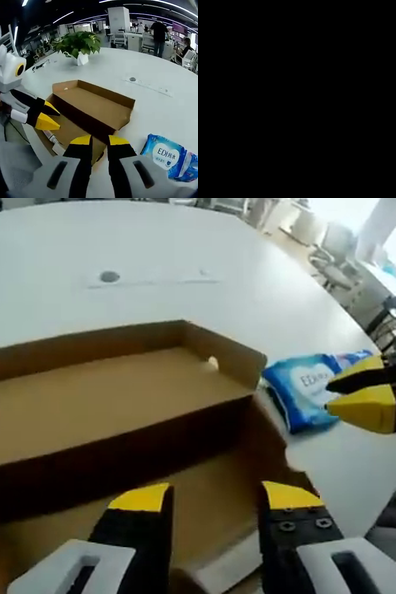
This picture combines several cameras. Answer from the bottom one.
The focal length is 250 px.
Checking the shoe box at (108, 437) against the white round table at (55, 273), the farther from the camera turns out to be the white round table.
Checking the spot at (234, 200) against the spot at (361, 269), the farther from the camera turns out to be the spot at (234, 200).
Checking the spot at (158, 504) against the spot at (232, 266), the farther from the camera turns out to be the spot at (232, 266).
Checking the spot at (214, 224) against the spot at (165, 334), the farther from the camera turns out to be the spot at (214, 224).
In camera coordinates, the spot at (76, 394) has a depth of twenty-two centimetres.
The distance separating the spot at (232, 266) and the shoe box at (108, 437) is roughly fifty-seven centimetres.
